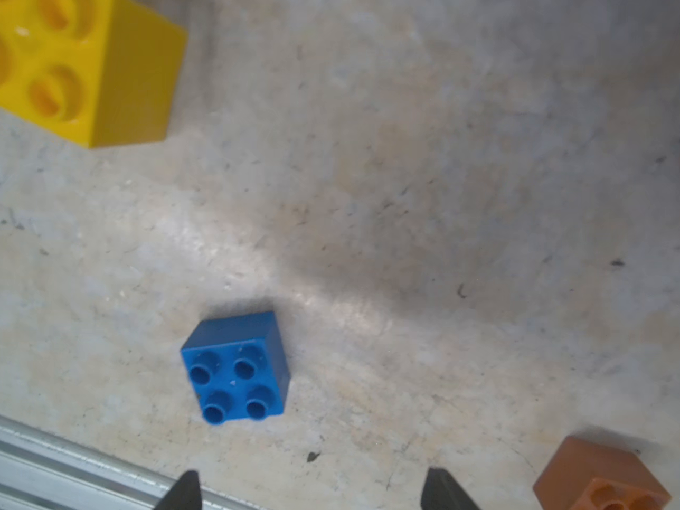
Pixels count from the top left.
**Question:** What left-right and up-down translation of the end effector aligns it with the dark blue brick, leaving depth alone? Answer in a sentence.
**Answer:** Lining up the fingers on the dark blue brick means moving them 3.0 centimetres left and 1.0 centimetres up.

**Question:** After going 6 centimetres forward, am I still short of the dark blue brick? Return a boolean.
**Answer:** false

